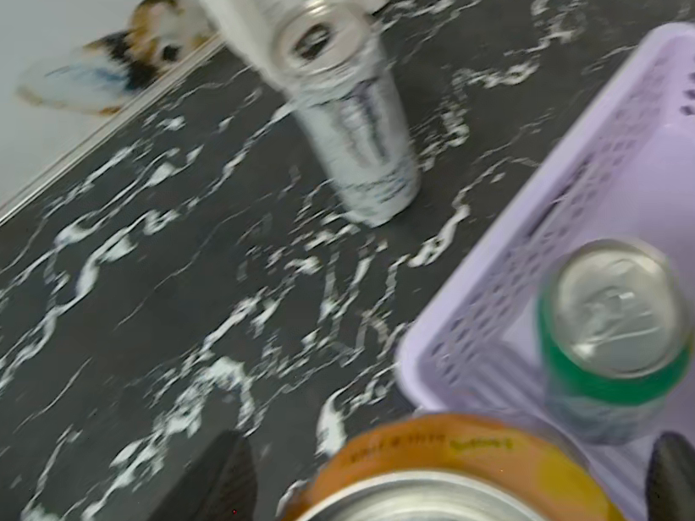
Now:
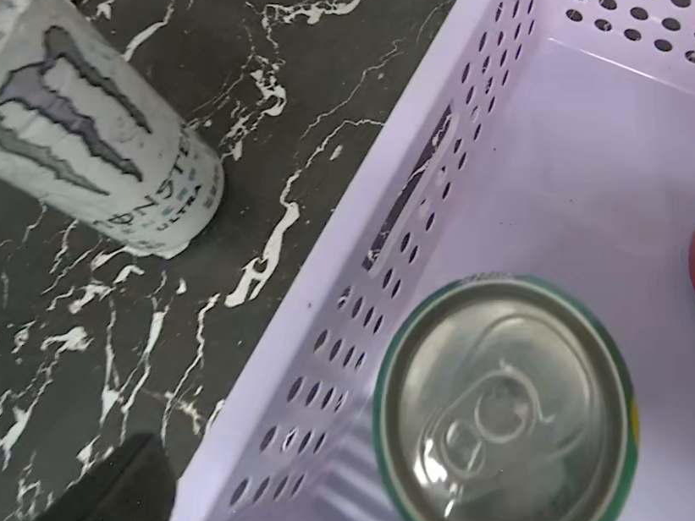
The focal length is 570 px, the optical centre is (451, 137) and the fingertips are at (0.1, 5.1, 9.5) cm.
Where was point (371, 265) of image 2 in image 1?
[525, 244]
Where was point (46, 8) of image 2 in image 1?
[378, 51]
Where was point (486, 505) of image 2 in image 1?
[600, 349]
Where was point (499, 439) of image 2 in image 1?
[613, 317]
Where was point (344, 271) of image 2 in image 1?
[516, 236]
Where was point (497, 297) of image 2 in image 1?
[621, 249]
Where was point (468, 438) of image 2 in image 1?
[595, 313]
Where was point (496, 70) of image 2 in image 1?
[625, 137]
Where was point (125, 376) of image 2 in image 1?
[340, 295]
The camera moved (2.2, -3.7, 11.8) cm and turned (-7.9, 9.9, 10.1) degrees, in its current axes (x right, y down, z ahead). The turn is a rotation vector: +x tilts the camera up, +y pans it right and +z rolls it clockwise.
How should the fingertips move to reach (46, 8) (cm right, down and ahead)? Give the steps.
Match in image 1: (378, 51)
Lens distortion: small
Corrected for the turn = (378, 51) rotated by (7.9, -9.9, -10.1) degrees = (249, -12)
Parallax in x = 249 - 46 = 203 px
Pixels from centre = 249 - 451 = -202 px
Depth = (focal length · move right - pixels from centre · move ahead) / parallax = (570 · 2.2 - (-202) · 11.8) / 203 = (1254 - (-2383.6)) / 203 = 3637.6 / 203 = 17.9 cm
Right of the camera ≈ -12.7 cm
Down from the camera ≈ -3.8 cm
Offset = (right, down, depth) - fingertips = (-12.7, -3.8, 17.9) - (0.1, 5.1, 9.5) = (-12.8, -8.9, 8.4) cm
Between the fingers? no
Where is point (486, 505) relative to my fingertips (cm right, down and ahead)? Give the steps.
Match in image 1: (600, 349)
Lens distortion: small
Corrected for the turn = (600, 349) rotated by (7.9, -9.9, -10.1) degrees = (521, 240)
Parallax in y = 240 - 505 = -265 px
Pixels from centre = 240 - 137 = 103 px
Depth = (focal length · move down - pixels from centre · move ahead) / parallax = (570 · (-3.7) - 103 · 11.8) / (-265) = (-2109 - 1215.4) / (-265) = -3324.4 / (-265) = 12.5 cm
Right of the camera ≈ 0.8 cm
Down from the camera ≈ 7.5 cm
Offset = (right, down, depth) - fingertips = (0.8, 7.5, 12.5) - (0.1, 5.1, 9.5) = (0.7, 2.4, 3.0) cm
Between the fingers? no
